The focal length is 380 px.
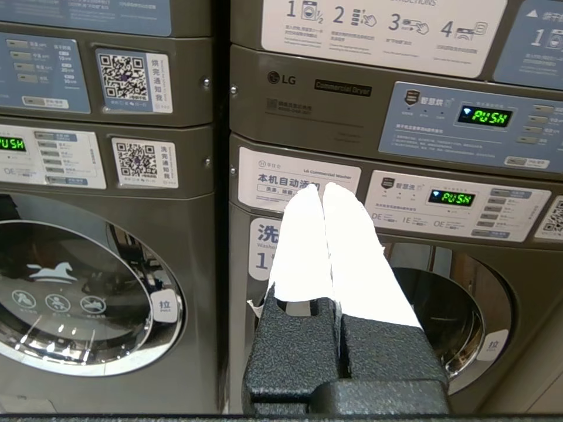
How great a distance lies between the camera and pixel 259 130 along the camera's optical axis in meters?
0.578

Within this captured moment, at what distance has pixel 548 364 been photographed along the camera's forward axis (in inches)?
33.87

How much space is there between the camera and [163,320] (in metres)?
0.876

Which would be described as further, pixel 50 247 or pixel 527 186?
pixel 50 247

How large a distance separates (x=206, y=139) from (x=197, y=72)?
11.0 centimetres

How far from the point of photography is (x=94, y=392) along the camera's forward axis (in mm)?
1051

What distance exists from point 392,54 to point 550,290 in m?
0.577

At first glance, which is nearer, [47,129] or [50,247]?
[47,129]

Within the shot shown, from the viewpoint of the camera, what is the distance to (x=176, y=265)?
2.569 feet

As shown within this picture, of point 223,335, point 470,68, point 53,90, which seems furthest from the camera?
point 223,335

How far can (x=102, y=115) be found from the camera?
0.590 meters

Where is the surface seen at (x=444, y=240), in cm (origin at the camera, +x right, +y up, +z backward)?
(28.0, -5.0, -65.2)

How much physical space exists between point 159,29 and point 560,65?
523mm

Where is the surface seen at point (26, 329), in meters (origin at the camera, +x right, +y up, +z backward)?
(-0.607, -0.281, -0.920)

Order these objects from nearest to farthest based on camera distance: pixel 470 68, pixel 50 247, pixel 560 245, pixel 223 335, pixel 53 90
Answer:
pixel 470 68, pixel 53 90, pixel 560 245, pixel 50 247, pixel 223 335

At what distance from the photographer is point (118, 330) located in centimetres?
91.0

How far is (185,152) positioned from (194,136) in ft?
0.101

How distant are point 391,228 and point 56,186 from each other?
574 mm

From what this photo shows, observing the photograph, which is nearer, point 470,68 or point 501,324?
point 470,68

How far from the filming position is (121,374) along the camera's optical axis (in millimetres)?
994

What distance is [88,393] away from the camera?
1.056 meters

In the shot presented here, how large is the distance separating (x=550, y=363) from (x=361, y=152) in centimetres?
71.9

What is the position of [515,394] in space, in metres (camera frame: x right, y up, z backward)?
(0.595, -0.467, -0.953)
